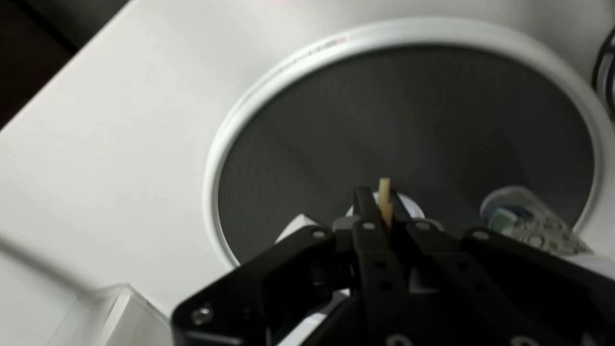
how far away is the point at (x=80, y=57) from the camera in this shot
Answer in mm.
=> Around 341 millimetres.
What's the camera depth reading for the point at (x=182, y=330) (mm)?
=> Around 78 millimetres.
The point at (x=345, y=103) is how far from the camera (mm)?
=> 352 millimetres or so.
